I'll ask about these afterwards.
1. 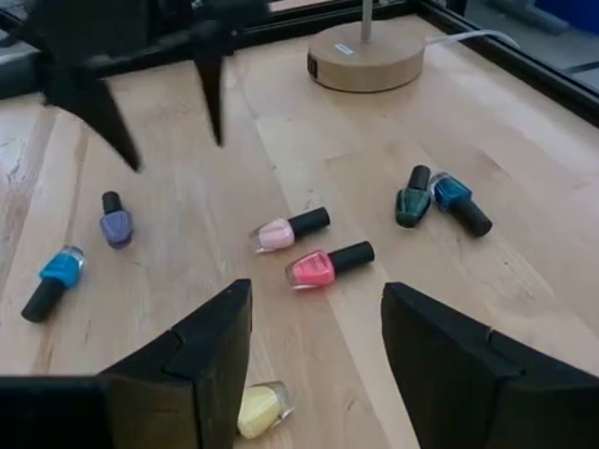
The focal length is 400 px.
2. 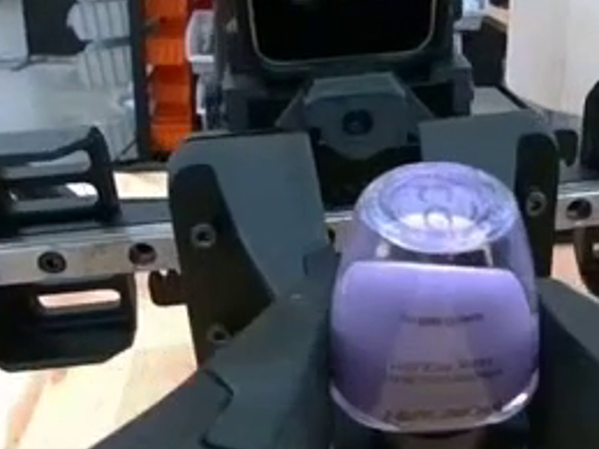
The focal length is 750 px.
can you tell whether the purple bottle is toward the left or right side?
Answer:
right
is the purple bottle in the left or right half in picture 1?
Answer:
left
